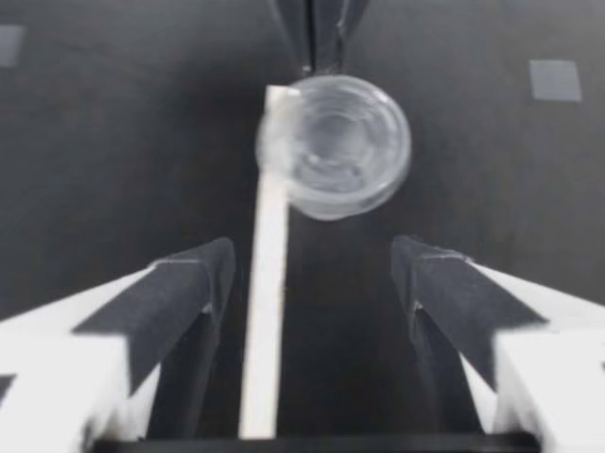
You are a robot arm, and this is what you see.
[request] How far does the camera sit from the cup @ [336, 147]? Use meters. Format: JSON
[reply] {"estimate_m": 0.184}
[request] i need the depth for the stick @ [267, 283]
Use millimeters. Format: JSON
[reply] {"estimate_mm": 201}
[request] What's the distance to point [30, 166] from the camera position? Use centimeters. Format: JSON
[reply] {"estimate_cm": 21.2}
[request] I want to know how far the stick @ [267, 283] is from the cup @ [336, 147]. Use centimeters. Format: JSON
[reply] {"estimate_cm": 5.2}
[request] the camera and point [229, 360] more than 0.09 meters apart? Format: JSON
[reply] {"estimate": true}
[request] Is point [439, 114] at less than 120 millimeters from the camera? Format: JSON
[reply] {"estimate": false}
